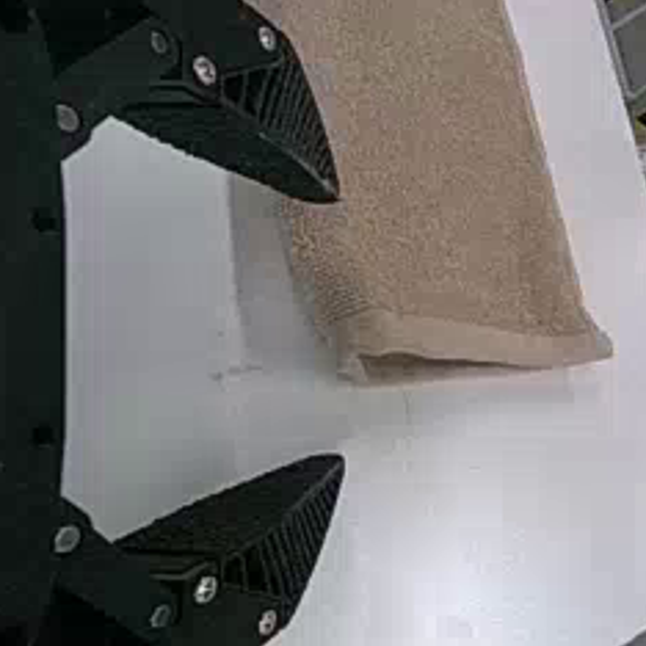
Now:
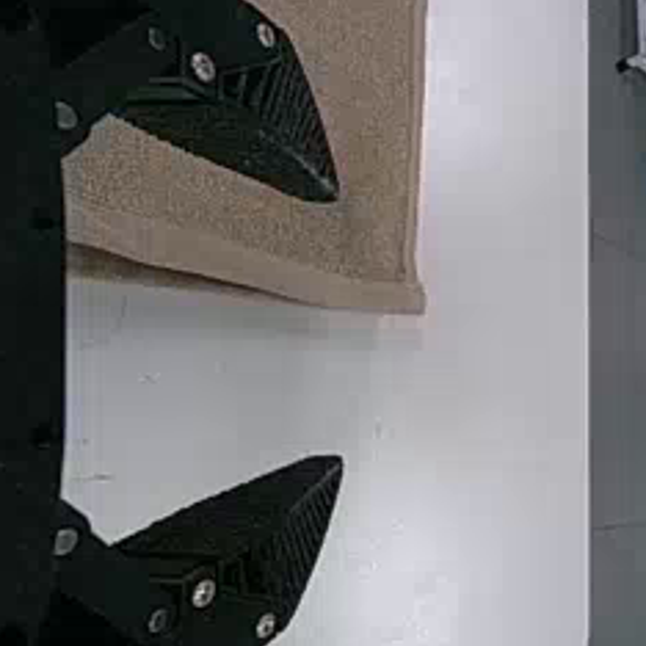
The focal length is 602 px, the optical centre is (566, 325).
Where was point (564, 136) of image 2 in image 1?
[602, 79]
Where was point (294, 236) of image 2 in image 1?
[450, 161]
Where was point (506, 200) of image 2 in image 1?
[578, 134]
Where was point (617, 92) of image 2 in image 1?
hidden
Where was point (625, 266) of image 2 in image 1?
hidden
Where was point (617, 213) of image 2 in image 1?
hidden
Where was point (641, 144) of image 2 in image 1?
hidden
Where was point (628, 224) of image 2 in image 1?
hidden
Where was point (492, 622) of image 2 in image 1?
out of view
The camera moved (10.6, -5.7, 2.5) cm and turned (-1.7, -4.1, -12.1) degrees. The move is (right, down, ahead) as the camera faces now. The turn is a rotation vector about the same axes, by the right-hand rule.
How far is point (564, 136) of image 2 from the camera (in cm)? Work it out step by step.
In image 1: (602, 79)
Lens distortion: small
Without the rotation = (602, 79) rotated by (1.7, 4.1, 12.1) degrees = (700, 73)
Disparity in x = 700 - 564 = 136 px
Pixels from centre = 700 - 566 = 134 px
Depth = (focal length * move right - pixels from centre * move ahead) / disparity = (602 * 10.6 - 134 * 2.5) / 136 = (6381.2 - 335) / 136 = 6046.2 / 136 = 44.5 cm
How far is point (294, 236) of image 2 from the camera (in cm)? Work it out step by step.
In image 1: (450, 161)
Lens distortion: small
Without the rotation = (450, 161) rotated by (1.7, 4.1, 12.1) degrees = (532, 127)
Disparity in x = 532 - 294 = 238 px
Pixels from centre = 532 - 566 = -34 px
Depth = (focal length * move right - pixels from centre * move ahead) / disparity = (602 * 10.6 - (-34) * 2.5) / 238 = (6381.2 - (-85)) / 238 = 6466.2 / 238 = 27.2 cm
